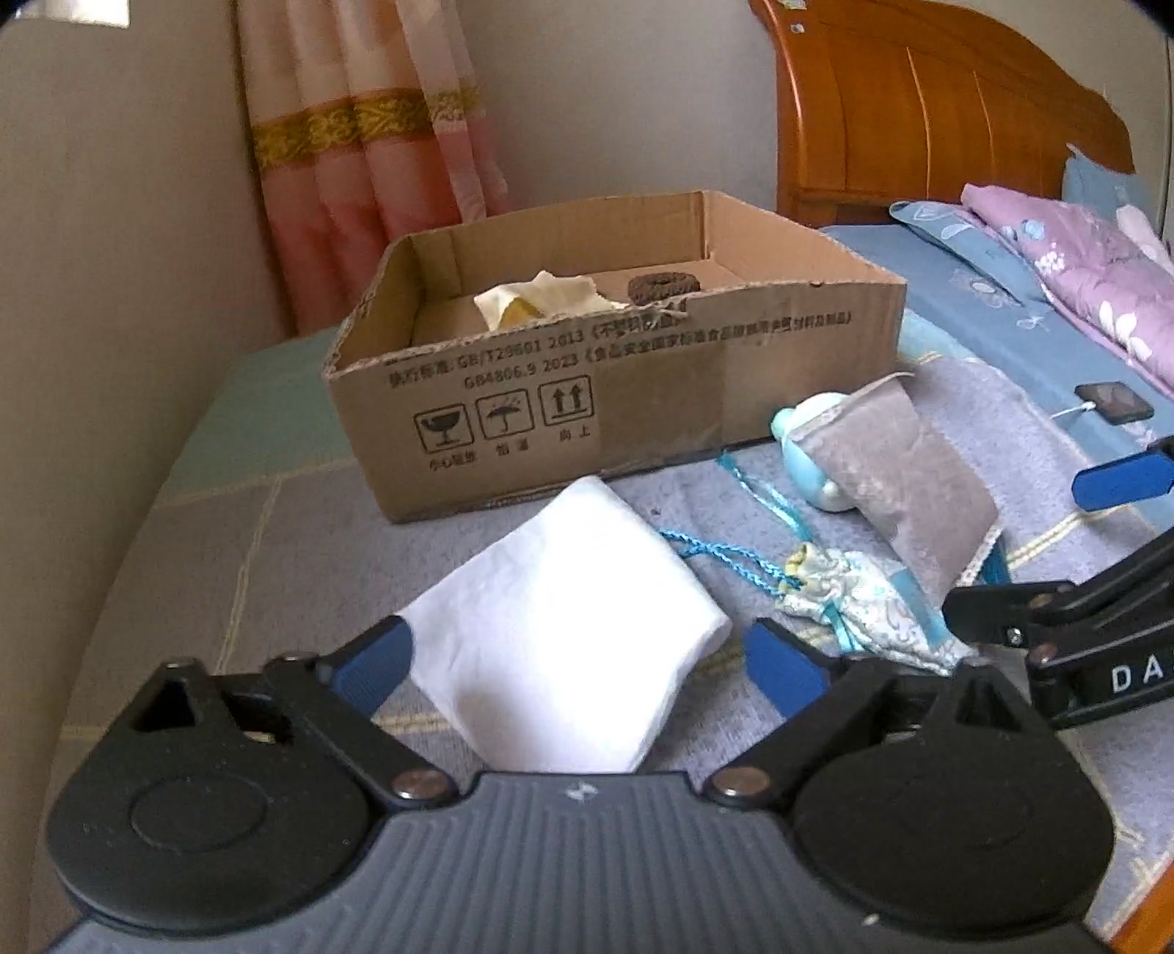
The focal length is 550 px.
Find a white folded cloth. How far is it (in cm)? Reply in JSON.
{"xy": [568, 632], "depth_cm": 16.8}
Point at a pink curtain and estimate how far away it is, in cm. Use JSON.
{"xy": [366, 140], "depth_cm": 53.6}
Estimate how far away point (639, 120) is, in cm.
93.3
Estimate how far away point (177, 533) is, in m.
0.25
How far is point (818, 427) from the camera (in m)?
0.18
